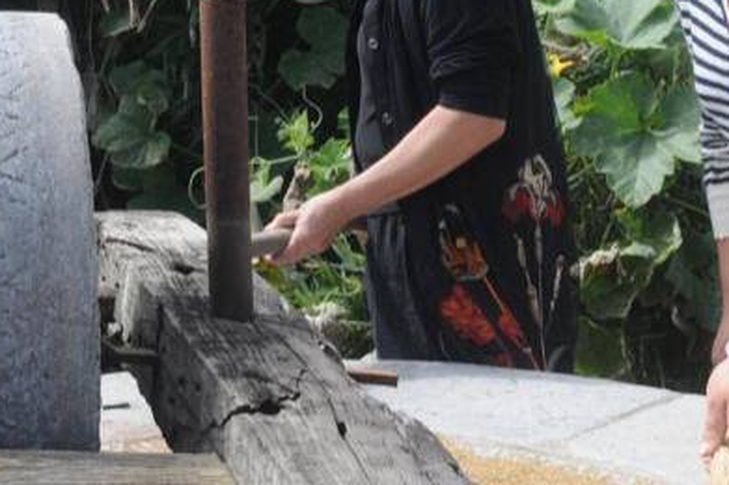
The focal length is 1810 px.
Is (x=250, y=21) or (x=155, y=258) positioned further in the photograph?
(x=250, y=21)

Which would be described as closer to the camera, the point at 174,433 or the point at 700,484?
the point at 174,433

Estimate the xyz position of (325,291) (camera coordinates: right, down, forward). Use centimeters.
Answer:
(-11, 13, 494)

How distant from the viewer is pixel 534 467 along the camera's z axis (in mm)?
2691

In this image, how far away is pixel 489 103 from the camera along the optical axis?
9.23 ft

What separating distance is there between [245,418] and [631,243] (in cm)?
299

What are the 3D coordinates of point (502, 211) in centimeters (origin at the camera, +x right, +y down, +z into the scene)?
(22, -5, 296)

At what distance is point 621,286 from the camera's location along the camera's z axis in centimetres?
459

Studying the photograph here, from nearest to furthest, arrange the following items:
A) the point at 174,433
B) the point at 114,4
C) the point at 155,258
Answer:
1. the point at 174,433
2. the point at 155,258
3. the point at 114,4

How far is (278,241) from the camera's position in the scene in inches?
106

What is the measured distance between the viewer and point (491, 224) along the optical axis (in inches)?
117

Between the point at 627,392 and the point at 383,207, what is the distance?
526 millimetres

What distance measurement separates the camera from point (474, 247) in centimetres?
299

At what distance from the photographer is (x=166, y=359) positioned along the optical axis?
2084mm

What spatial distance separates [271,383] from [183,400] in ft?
0.58

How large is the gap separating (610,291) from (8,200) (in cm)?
302

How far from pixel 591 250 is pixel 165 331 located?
8.79 ft

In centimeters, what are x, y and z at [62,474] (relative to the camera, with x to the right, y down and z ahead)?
(-27, 21, 159)

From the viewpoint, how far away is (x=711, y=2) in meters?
2.39

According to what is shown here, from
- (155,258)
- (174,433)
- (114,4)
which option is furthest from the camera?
(114,4)

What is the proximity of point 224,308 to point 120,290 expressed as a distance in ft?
1.16

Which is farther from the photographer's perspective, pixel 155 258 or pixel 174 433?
pixel 155 258

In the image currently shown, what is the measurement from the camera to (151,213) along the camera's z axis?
2955 mm
